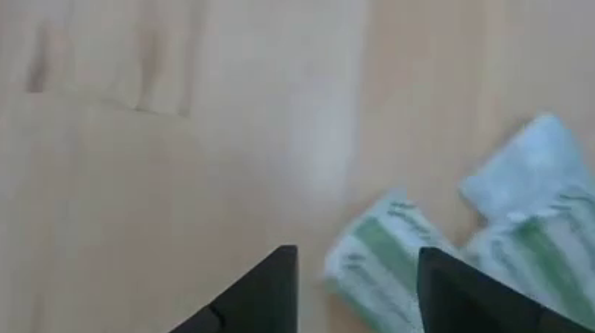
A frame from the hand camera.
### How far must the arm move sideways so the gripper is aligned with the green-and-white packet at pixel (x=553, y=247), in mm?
69 mm to the right.

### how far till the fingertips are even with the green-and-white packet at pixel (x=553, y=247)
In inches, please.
About 1.7 in.

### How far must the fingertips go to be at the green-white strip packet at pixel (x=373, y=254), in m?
About 0.038 m.

